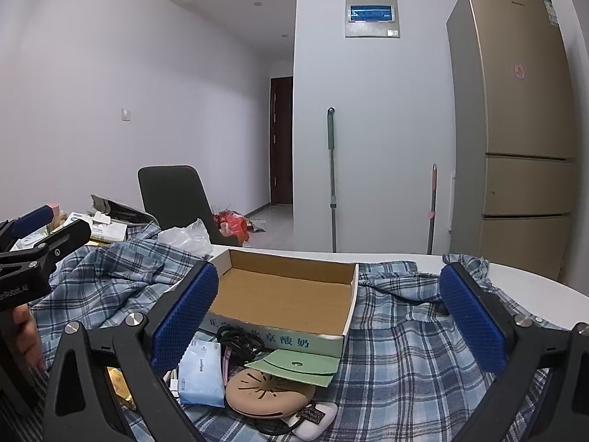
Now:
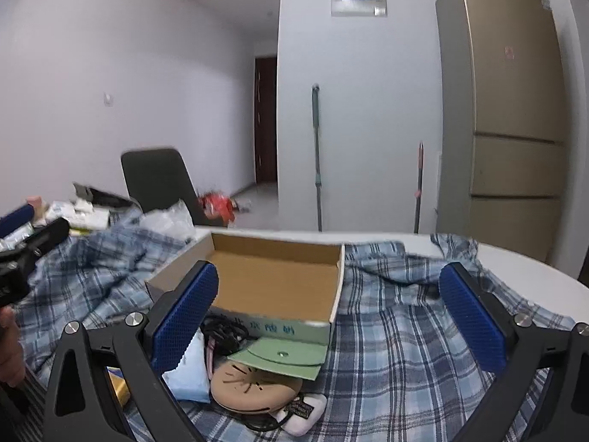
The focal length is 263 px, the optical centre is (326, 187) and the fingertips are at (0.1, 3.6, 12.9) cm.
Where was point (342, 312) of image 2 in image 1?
[355, 328]
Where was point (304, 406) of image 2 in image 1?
[315, 412]
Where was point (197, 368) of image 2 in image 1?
[213, 375]
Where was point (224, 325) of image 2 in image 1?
[240, 336]
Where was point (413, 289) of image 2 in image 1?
[424, 307]
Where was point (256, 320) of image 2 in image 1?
[272, 332]
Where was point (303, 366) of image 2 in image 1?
[316, 375]
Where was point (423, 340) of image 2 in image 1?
[432, 354]
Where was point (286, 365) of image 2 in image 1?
[300, 373]
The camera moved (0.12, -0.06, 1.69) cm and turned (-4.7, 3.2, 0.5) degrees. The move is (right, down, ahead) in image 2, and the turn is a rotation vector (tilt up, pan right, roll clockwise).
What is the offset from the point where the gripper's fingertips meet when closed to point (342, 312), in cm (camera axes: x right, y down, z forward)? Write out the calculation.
Match in image 1: (355, 328)
Lens distortion: too large to triangulate
Depth ≈ 30.6 cm
Right of the camera ≈ 2.0 cm
Down from the camera ≈ 15.9 cm
From the fingertips = (right, down, depth) − fingertips = (2.0, 15.9, 30.6) − (0.1, 3.6, 12.9) = (1.9, 12.3, 17.7) cm
Would the fingertips close on that exact spot? no
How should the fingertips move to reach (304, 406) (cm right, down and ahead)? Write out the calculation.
Match in image 1: (315, 412)
Lens distortion: too large to triangulate
Depth ≈ 14.6 cm
Right of the camera ≈ -1.7 cm
Down from the camera ≈ 16.5 cm
From the fingertips = (right, down, depth) − fingertips = (-1.7, 16.5, 14.6) − (0.1, 3.6, 12.9) = (-1.8, 12.9, 1.7) cm
Would the fingertips close on that exact spot? no
